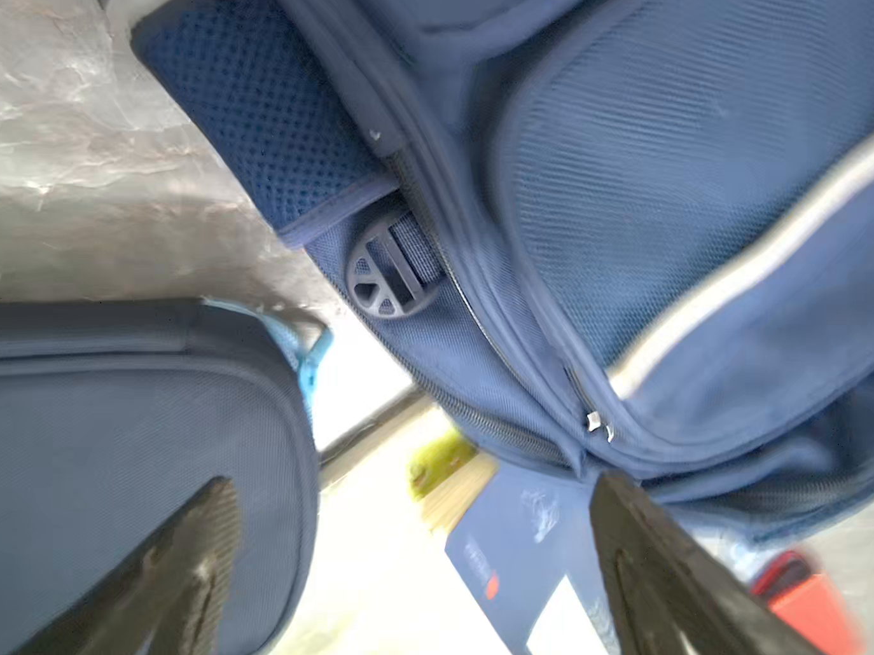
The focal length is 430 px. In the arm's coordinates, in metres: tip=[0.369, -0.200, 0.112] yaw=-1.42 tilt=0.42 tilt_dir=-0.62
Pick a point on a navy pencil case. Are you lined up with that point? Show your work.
Navy pencil case: pixel (59, 467)
Spot straight below the gripper: (351, 352)
Gap right in the image ≈ -0.089 m
Gap up in the image ≈ -0.006 m
Image right, in the arm's axes = (cos(yaw), sin(yaw)) = (cos(-1.42), sin(-1.42)) = (0.150, -0.989)
Image up, in the arm's axes = (-sin(yaw), cos(yaw)) = (0.989, 0.150)
Move = gap right · image right + gap up · image up = -0.089 · (0.150, -0.989) + (-0.006) · (0.989, 0.150) = (-0.019, 0.087) m
Target = tip + move = (0.369, -0.200) + (-0.019, 0.087) = (0.350, -0.113) m
Distance to move = √((-0.019)² + 0.087²) = 0.089 m
Lined up (within 0.02 m)? 0.089 ≥ 0.02, so no
